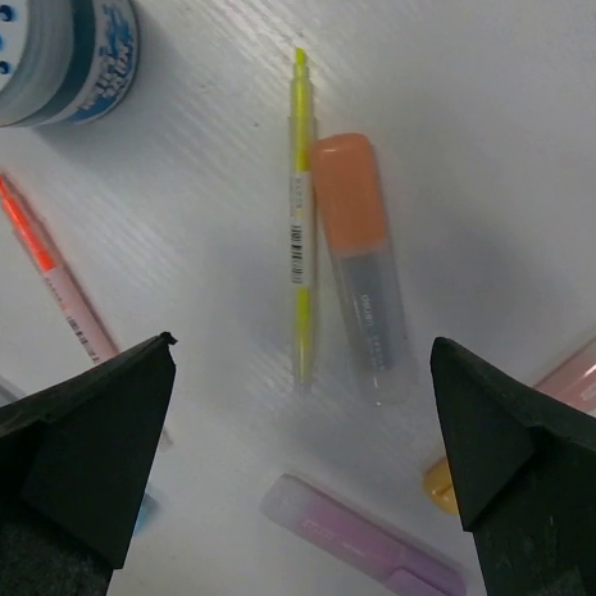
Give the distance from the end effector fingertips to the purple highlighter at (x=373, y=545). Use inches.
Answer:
Approximately 6.2 inches.
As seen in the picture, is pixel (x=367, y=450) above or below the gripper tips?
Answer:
In the picture, pixel (x=367, y=450) is below the gripper tips.
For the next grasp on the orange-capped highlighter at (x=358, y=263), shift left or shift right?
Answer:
From what I can see, right.
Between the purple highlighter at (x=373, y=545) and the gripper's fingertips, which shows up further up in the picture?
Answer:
The gripper's fingertips are further up in the picture.
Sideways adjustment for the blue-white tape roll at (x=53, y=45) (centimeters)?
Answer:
Roughly 6.7 centimeters to the left.
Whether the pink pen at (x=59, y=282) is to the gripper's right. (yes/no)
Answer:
No.
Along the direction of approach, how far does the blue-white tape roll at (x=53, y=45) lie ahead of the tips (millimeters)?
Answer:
Approximately 56 millimeters.
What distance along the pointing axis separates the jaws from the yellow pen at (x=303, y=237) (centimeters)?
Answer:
Estimated 7.0 centimeters.
